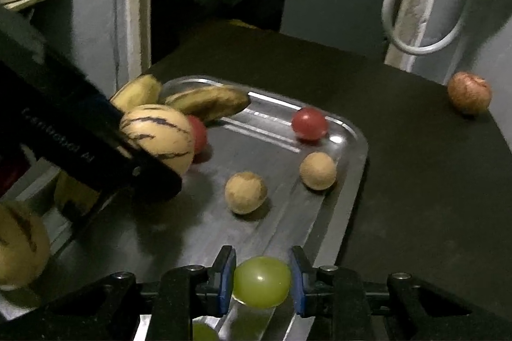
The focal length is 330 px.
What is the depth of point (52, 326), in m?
0.06
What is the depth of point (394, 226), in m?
0.24
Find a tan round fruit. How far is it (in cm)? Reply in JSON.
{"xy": [160, 129], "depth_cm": 18.1}
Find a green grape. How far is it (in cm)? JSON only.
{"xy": [261, 280], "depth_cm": 13.3}
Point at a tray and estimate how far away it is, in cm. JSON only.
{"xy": [146, 240], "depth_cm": 20.0}
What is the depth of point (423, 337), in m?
0.06
